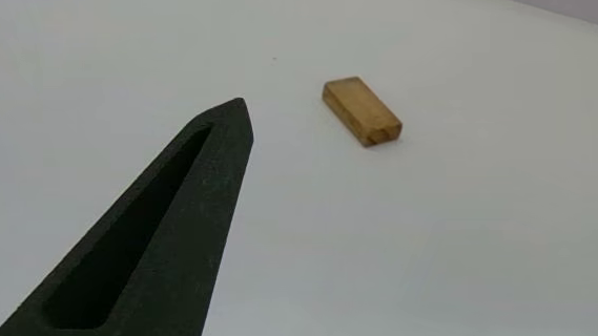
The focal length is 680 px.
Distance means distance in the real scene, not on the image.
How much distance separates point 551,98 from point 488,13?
0.139 meters

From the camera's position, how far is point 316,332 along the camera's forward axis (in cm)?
34.2

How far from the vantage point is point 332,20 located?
0.580 meters

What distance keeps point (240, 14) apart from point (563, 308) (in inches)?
13.60

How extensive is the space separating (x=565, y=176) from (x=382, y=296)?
0.603 feet

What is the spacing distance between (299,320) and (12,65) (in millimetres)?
264

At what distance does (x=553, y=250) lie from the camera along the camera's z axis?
402 millimetres

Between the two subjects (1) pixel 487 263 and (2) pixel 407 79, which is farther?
(2) pixel 407 79

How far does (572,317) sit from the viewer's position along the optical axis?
1.188 ft

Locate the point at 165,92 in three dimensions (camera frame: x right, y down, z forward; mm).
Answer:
(-84, -50, 476)

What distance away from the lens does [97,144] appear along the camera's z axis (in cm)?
43.1

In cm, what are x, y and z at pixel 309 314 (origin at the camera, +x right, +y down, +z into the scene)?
(0.7, 7.3, 35.0)

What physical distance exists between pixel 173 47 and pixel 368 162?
0.569ft

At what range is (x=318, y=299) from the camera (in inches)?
14.05

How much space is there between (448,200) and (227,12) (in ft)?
0.827

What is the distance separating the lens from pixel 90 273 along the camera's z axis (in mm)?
91

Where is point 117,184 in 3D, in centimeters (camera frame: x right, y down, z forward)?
(-9.7, 0.9, 40.8)

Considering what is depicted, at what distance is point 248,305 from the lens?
35.1 cm

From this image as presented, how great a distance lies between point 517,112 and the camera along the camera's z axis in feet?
1.686

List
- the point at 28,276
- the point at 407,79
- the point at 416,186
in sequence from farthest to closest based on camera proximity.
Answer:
the point at 407,79 → the point at 416,186 → the point at 28,276

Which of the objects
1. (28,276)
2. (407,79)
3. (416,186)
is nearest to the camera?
(28,276)

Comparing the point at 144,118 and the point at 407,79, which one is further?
the point at 407,79

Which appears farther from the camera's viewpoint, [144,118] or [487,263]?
[144,118]
